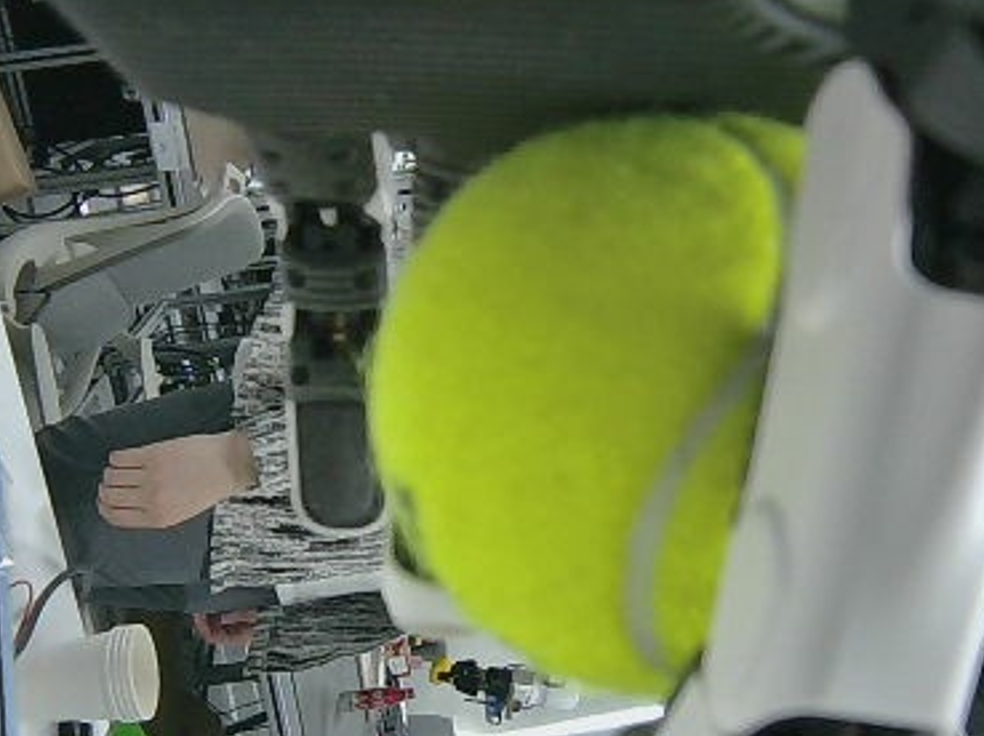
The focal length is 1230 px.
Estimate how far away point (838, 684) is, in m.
0.084
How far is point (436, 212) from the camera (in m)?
0.112
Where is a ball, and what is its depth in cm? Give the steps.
Position in the image: (569, 358)
Endpoints: (518, 648), (610, 120)
Size in pixels = √((610 - 518)² + (648 - 120)²) = 536 px
Physical size ≈ 4.7 cm
Distance from the camera = focal length × physical size / size in pixels = 1230 × 4.7 / 536 = 10.8 cm
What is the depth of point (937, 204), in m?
0.073
